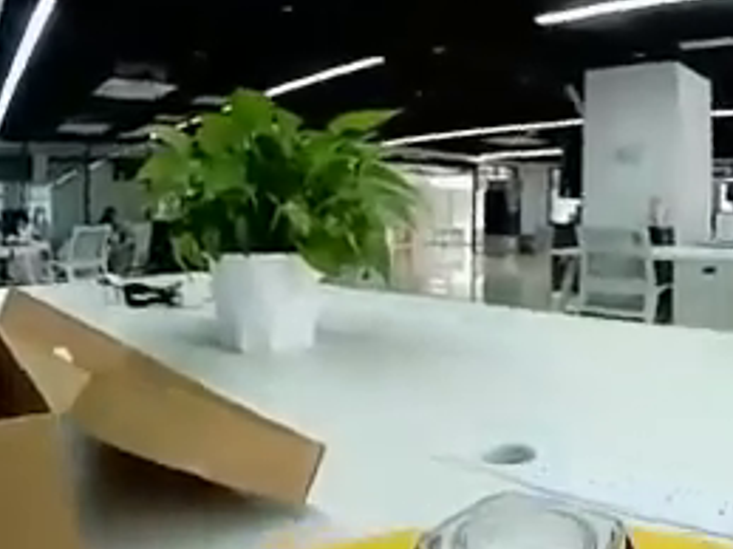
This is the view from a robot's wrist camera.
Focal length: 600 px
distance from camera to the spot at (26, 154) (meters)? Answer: about 5.856 m
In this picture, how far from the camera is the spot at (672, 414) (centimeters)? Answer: about 45.9 cm
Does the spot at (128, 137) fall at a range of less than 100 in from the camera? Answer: no
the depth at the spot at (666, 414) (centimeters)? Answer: about 46.0 cm
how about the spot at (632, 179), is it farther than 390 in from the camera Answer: no
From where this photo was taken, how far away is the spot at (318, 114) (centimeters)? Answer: about 626.8 cm
